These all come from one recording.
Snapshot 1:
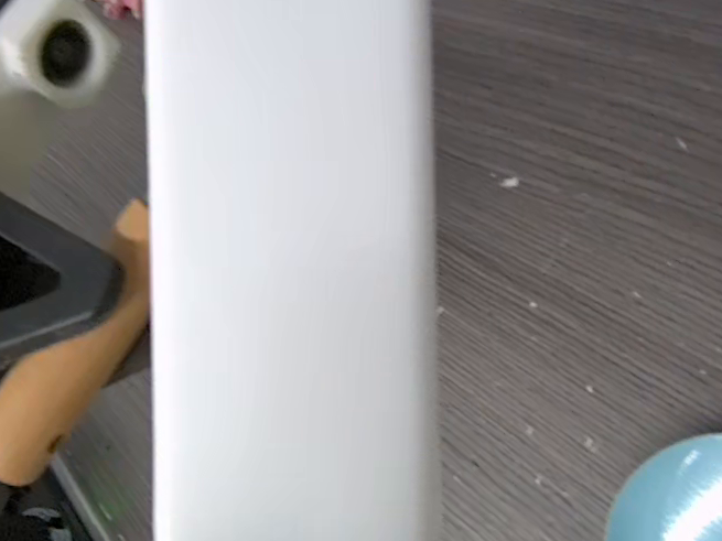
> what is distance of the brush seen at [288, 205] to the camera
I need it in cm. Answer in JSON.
{"estimate_cm": 7.7}
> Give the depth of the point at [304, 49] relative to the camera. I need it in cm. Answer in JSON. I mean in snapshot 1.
{"estimate_cm": 7.8}
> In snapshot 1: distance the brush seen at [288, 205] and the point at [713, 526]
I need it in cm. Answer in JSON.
{"estimate_cm": 19.7}
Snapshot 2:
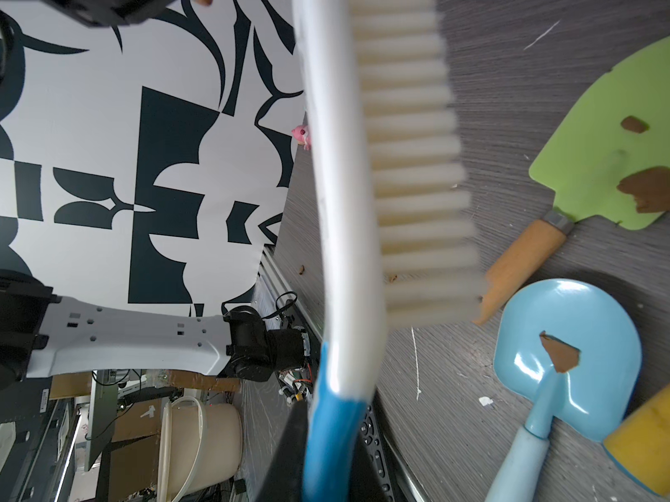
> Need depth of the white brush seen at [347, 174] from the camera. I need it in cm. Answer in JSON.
{"estimate_cm": 5.2}
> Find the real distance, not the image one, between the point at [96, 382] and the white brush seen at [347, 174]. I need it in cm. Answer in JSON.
{"estimate_cm": 99.7}
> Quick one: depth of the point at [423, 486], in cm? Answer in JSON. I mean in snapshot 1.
{"estimate_cm": 7.7}
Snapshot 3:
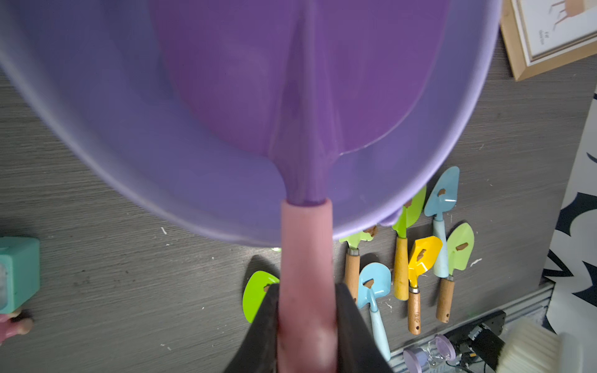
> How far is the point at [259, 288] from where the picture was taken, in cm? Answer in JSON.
{"estimate_cm": 29.3}
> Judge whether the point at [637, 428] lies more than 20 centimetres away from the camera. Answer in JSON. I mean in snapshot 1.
{"estimate": true}
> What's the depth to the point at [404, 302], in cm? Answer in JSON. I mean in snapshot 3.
{"estimate_cm": 41.7}
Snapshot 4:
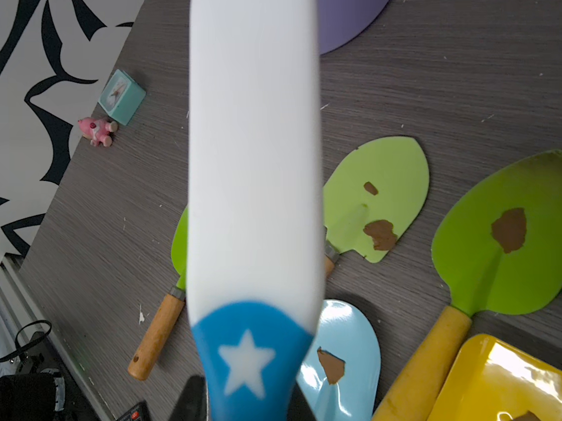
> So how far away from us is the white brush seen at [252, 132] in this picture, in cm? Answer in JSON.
{"estimate_cm": 7.8}
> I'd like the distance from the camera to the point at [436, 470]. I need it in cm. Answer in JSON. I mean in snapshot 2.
{"estimate_cm": 26.4}
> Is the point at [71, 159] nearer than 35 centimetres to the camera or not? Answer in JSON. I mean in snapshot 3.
{"estimate": true}
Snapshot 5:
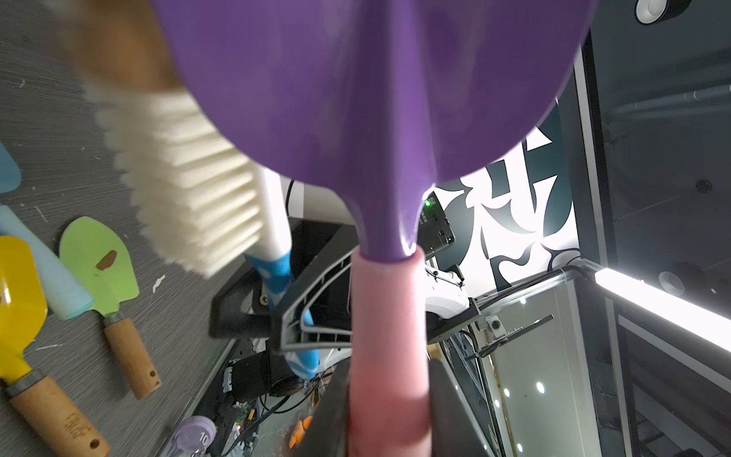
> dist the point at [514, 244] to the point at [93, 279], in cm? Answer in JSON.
{"estimate_cm": 91.0}
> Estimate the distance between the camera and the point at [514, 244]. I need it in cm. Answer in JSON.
{"estimate_cm": 84.7}
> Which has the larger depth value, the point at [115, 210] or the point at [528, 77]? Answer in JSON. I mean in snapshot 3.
{"estimate": "point at [528, 77]"}
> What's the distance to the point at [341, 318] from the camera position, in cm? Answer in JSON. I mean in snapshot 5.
{"estimate_cm": 16.7}
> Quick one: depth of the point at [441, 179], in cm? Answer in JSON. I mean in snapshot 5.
{"estimate_cm": 7.2}
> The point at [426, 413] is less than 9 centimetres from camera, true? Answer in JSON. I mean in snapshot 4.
{"estimate": false}
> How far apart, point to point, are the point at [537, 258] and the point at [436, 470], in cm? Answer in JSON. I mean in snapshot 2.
{"estimate_cm": 20.4}
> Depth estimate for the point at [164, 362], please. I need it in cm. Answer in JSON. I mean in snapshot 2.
{"estimate_cm": 34.2}
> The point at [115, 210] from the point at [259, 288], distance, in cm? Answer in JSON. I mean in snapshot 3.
{"estimate_cm": 19.2}
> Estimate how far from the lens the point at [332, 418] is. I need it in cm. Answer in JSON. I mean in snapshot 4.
{"estimate_cm": 25.5}
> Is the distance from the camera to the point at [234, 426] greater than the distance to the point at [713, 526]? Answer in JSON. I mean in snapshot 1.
{"estimate": false}
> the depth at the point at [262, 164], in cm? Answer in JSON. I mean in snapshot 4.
{"estimate_cm": 7.8}
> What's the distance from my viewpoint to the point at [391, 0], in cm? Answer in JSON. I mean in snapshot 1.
{"estimate_cm": 7.8}
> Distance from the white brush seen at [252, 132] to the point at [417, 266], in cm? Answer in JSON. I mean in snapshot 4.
{"estimate_cm": 21.8}
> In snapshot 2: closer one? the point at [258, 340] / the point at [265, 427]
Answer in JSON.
{"estimate": "point at [258, 340]"}
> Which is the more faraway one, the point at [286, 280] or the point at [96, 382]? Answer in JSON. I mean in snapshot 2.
{"estimate": "point at [96, 382]"}
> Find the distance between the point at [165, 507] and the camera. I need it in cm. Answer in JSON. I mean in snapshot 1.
{"estimate_cm": 7.8}
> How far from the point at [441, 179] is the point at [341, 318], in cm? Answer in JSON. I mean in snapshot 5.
{"estimate_cm": 11.7}
